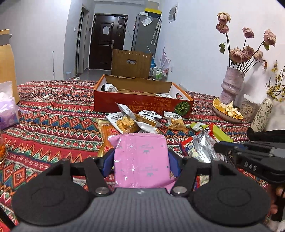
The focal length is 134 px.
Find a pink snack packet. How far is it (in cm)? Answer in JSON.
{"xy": [142, 158], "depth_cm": 12.5}
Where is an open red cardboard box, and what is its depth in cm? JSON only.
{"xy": [142, 103], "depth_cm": 39.5}
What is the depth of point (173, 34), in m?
1.776
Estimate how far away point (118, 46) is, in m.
4.045
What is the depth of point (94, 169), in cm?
8.2
